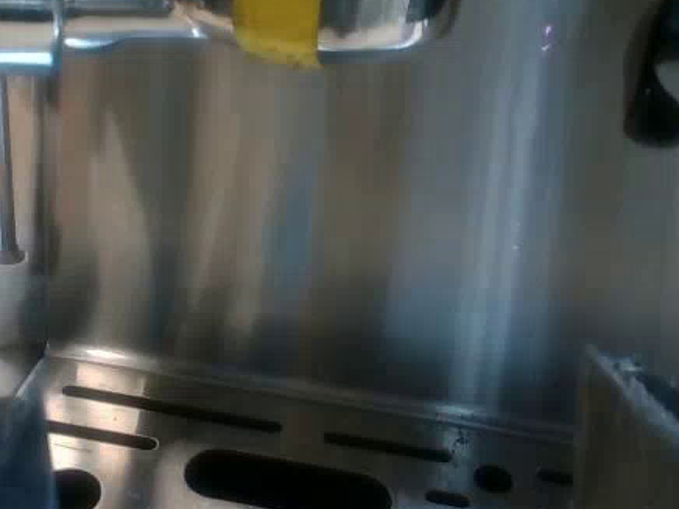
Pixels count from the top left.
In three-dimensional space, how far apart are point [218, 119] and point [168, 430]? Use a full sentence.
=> The real-world distance between point [218, 119] and point [168, 430] is approximately 9.0 centimetres.
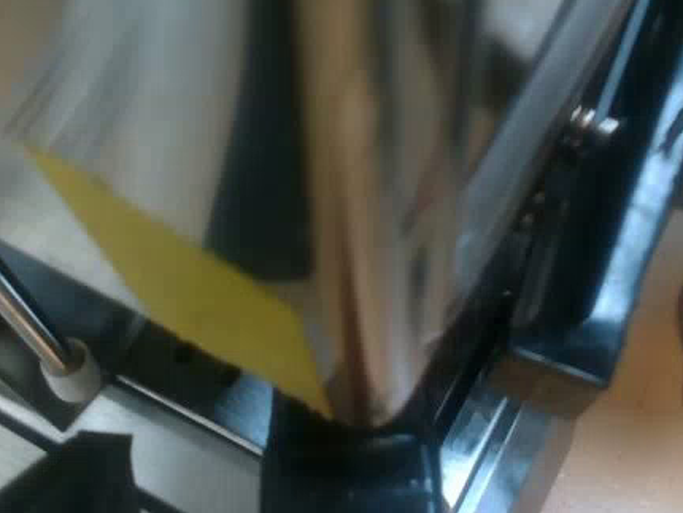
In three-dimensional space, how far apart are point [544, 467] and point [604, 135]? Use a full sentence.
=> The real-world distance between point [544, 467] and point [604, 135] is approximately 14.2 centimetres.
